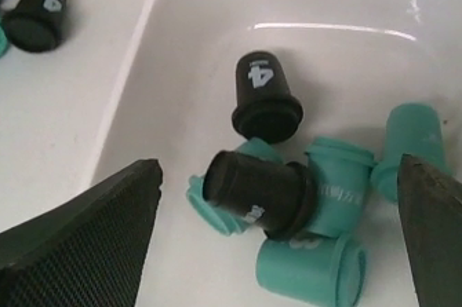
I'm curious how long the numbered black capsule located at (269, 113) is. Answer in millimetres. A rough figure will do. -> Estimated 46 mm.
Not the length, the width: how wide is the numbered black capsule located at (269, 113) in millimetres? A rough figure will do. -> It measures about 32 mm.
